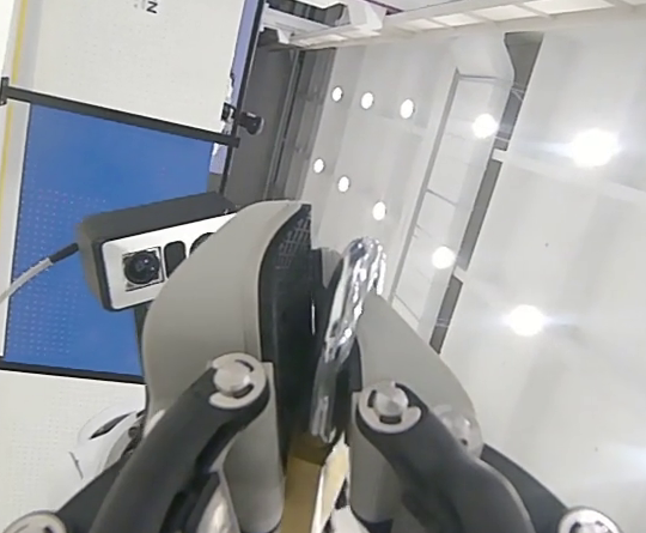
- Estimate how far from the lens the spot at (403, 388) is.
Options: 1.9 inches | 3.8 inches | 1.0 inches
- 3.8 inches
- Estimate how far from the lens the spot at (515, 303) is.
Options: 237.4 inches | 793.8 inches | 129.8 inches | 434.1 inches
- 237.4 inches
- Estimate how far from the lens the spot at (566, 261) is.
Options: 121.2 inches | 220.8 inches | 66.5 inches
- 220.8 inches
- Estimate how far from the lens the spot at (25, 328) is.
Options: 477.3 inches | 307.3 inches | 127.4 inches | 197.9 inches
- 127.4 inches
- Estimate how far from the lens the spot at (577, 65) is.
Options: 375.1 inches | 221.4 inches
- 221.4 inches
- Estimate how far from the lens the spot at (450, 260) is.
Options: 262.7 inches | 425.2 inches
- 262.7 inches
